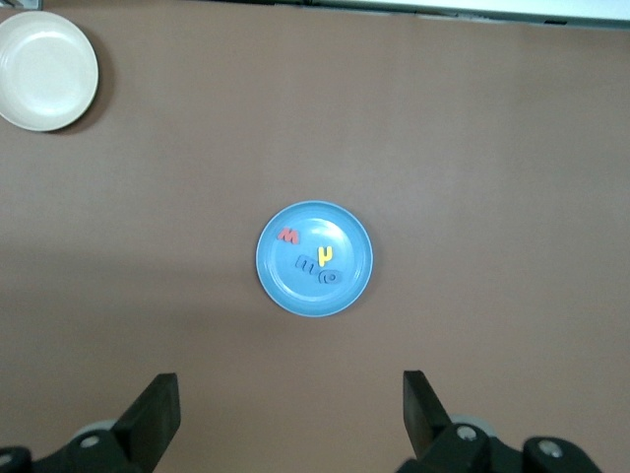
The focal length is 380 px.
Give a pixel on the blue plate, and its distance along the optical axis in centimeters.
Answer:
(294, 290), 66.7 centimeters

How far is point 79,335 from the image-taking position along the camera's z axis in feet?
2.253

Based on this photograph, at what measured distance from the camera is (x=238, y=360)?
0.683 meters

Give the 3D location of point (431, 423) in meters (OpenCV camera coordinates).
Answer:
(0.034, 0.056, 0.114)

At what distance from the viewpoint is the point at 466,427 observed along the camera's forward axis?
0.106m

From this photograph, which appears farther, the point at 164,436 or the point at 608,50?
the point at 608,50

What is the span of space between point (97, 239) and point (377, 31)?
0.617 meters

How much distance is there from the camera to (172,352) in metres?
0.684

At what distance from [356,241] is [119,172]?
438 millimetres

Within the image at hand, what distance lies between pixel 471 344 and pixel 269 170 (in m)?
0.471

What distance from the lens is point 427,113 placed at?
0.661 m

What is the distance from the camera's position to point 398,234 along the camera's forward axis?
2.193ft

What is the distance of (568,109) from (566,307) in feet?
1.136

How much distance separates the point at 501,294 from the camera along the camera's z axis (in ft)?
2.194

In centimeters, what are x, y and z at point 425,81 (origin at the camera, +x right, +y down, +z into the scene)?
(18.9, -27.2, 65.9)

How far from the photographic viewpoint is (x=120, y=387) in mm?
689

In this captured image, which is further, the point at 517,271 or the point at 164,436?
the point at 517,271
